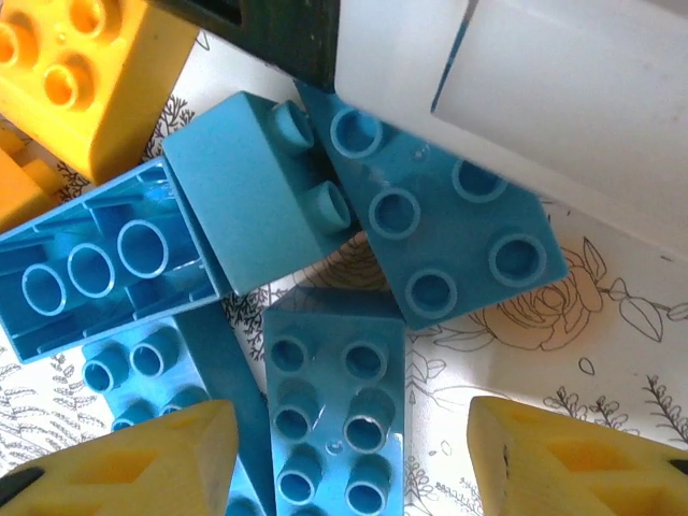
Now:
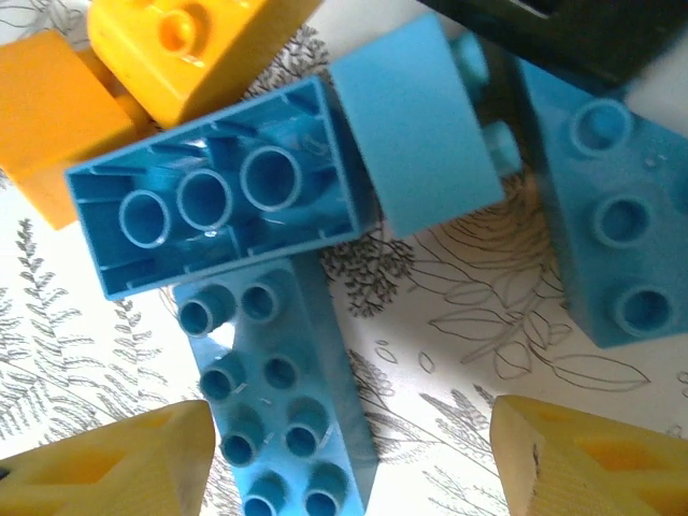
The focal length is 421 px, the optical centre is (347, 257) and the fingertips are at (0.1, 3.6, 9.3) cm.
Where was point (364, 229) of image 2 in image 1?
[224, 292]
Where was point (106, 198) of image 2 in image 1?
[14, 269]
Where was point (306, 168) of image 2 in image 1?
[171, 238]
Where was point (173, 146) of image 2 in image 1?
[62, 220]
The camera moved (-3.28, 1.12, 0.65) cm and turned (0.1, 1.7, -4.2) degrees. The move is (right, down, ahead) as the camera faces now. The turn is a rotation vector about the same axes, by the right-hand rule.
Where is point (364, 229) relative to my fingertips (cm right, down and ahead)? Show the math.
Same point in image 1: (224, 292)
Lens distortion: small
Corrected for the turn = (224, 292) rotated by (-0.1, -1.7, 4.2) degrees = (208, 283)
Shift in x = 208 - 364 = -156 px
Pixels from centre = 208 - 347 = -139 px
Depth = (focal length · move right - pixels from centre · move ahead) / shift = (421 · (-3.28) - (-139) · 0.65) / (-156) = (-1380.88 - (-90.35)) / (-156) = -1290.53 / (-156) = 8.3 cm
Right of the camera = (x - centre x) · depth / focal length = (364 - 347) · 8.3 / 421 = 0.3 cm
Down from the camera = (y - centre y) · depth / focal length = (229 - 257) · 8.3 / 421 = -0.6 cm
Offset = (right, down, depth) - fingertips = (0.3, -0.6, 8.3) - (0.1, 3.6, 9.3) = (0.2, -4.2, -1.0) cm
Is that point where the fingertips would close? no
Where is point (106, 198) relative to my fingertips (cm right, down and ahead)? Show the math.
Same point in image 1: (14, 269)
Lens distortion: small
Corrected for the turn = (14, 269) rotated by (-0.1, -1.7, 4.2) degrees = (-7, 245)
Shift in x = -7 - 106 = -113 px
Pixels from centre = -7 - 347 = -354 px
Depth = (focal length · move right - pixels from centre · move ahead) / shift = (421 · (-3.28) - (-354) · 0.65) / (-113) = (-1380.88 - (-230.1)) / (-113) = -1150.78 / (-113) = 10.2 cm
Right of the camera = (x - centre x) · depth / focal length = (106 - 347) · 10.2 / 421 = -5.8 cm
Down from the camera = (y - centre y) · depth / focal length = (198 - 257) · 10.2 / 421 = -1.4 cm
Offset = (right, down, depth) - fingertips = (-5.8, -1.4, 10.2) - (0.1, 3.6, 9.3) = (-5.9, -5.0, 0.9) cm
Is that point where the fingertips would close? no
